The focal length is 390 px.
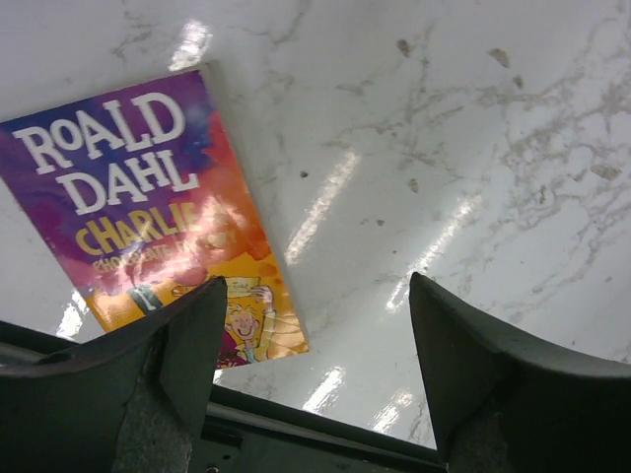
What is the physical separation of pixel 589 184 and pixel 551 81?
89mm

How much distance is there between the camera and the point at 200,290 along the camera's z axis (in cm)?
12.8

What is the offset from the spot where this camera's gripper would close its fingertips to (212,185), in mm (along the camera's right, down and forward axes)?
(-57, -47, 60)

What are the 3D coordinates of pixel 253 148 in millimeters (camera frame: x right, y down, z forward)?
(-41, -54, 233)

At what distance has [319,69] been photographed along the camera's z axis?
0.219 metres

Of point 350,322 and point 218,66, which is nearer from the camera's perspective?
point 218,66

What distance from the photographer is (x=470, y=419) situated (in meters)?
0.089

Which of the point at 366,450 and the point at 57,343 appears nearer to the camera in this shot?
the point at 57,343

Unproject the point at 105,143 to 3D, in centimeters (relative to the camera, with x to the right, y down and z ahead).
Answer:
(-11.1, -4.9, 19.8)

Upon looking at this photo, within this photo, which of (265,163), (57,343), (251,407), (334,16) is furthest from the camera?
(251,407)

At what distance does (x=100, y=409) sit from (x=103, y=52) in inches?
7.83

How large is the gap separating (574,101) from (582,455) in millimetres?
265

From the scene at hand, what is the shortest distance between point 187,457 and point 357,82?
202 mm

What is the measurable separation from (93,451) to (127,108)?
6.59 inches

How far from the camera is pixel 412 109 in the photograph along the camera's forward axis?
0.781 ft

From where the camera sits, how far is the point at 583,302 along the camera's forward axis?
13.29 inches

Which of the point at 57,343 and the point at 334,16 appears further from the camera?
the point at 57,343

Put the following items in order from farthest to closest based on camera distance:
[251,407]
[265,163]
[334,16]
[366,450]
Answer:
[366,450] > [251,407] > [265,163] > [334,16]

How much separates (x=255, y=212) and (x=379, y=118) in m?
0.096

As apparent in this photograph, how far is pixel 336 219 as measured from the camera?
0.264 m

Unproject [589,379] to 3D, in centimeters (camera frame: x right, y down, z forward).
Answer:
(3.5, 1.8, 4.9)

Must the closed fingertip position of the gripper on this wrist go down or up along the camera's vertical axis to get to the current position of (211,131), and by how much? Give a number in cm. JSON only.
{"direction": "up", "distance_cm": 7.1}

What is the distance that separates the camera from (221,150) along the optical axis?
19.6 cm

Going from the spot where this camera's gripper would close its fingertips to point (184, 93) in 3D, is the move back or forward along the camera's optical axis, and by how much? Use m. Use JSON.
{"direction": "forward", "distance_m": 0.031}

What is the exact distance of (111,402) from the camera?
6.8 centimetres

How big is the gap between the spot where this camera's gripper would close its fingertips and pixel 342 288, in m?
0.143

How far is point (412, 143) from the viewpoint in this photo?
24.8 centimetres
